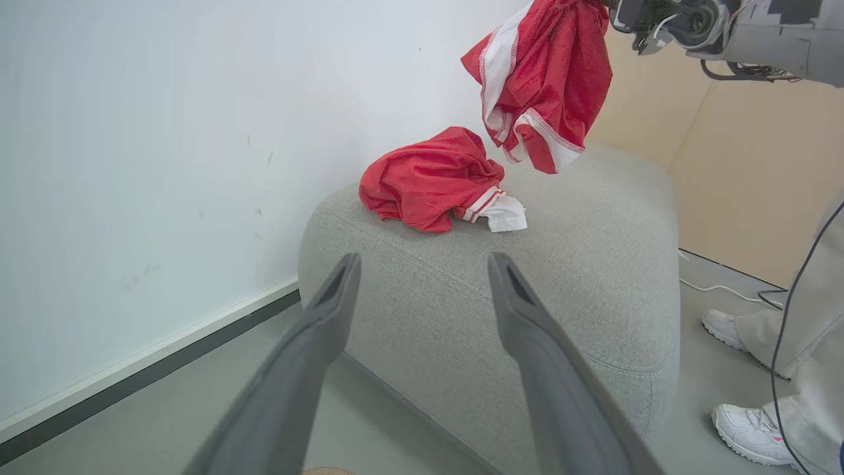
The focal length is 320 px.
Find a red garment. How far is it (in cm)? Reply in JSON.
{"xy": [435, 177], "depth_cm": 41.1}
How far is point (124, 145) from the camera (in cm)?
38.2
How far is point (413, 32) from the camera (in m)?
0.693
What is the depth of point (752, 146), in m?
1.071
